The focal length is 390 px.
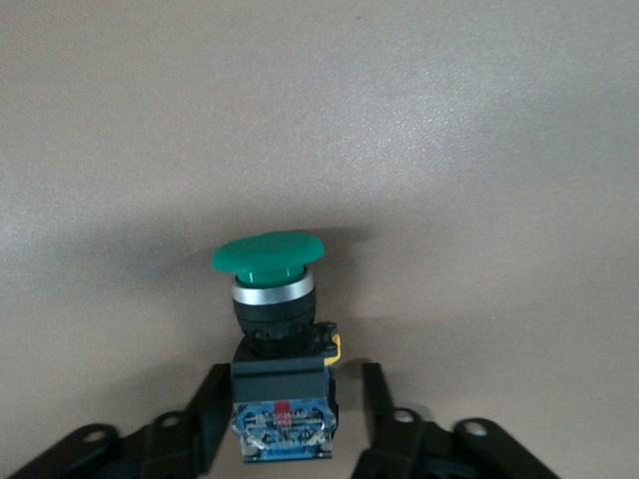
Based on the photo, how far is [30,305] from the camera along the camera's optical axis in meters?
0.156

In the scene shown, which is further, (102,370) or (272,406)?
(102,370)

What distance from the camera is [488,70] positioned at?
138mm

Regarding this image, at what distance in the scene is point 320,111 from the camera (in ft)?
0.465

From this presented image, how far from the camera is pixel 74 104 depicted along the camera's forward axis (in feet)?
0.470

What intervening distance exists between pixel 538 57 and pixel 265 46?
9.8 cm

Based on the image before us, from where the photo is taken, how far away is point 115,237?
151mm

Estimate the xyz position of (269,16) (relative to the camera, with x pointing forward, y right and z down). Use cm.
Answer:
(13.7, -1.9, -8.0)

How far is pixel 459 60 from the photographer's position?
138 mm

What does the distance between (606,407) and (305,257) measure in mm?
139

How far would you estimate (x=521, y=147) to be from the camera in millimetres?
142

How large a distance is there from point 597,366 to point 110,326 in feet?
0.648

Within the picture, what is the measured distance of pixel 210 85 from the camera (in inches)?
5.56

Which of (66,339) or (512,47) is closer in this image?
(512,47)

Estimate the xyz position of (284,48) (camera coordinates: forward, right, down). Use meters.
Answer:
(0.139, -0.014, -0.070)

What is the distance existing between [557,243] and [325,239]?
89 mm

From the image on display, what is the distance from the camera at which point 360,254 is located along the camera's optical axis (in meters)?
0.150

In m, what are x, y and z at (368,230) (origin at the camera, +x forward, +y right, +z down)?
(0.148, 0.018, -0.004)

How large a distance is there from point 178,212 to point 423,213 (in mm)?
94

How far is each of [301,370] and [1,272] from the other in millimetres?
127
